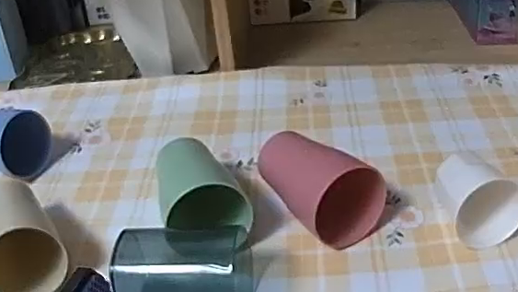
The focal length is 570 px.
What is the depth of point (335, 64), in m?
0.785
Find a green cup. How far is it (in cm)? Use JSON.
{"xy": [201, 175], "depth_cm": 43.2}
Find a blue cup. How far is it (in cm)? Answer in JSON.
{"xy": [12, 138], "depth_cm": 53.6}
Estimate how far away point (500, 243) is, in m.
0.450
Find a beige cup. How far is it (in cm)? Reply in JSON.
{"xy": [28, 267], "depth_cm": 42.7}
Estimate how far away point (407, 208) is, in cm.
49.6
